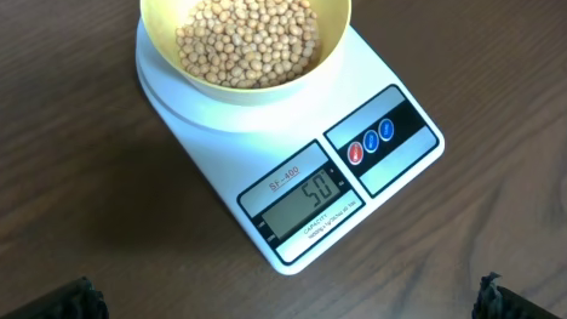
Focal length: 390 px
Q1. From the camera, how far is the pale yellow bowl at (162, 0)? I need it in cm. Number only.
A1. 23.6

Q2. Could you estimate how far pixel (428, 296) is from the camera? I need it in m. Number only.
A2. 0.258

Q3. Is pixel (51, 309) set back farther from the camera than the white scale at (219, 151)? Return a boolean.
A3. False

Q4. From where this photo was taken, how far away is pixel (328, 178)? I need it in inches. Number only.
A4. 10.3

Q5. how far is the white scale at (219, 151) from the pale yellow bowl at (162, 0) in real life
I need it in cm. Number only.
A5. 9.6

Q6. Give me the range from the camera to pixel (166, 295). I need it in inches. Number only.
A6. 9.8

